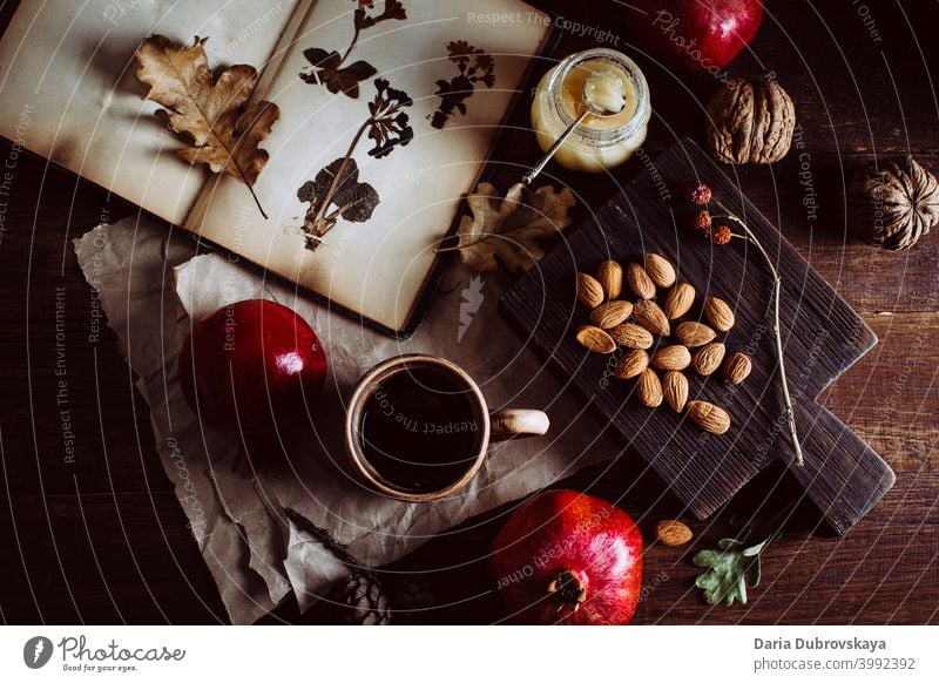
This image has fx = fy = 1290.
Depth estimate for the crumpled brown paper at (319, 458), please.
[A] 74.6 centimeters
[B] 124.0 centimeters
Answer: A
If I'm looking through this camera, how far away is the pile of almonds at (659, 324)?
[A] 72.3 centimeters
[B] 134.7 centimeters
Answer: A
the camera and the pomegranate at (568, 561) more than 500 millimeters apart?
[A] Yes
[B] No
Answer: A
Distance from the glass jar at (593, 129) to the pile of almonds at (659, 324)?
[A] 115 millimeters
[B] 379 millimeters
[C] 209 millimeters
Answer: A
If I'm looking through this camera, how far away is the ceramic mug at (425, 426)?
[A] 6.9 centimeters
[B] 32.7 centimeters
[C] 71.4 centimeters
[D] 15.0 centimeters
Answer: C
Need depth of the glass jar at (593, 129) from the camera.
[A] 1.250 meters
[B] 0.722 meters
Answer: B
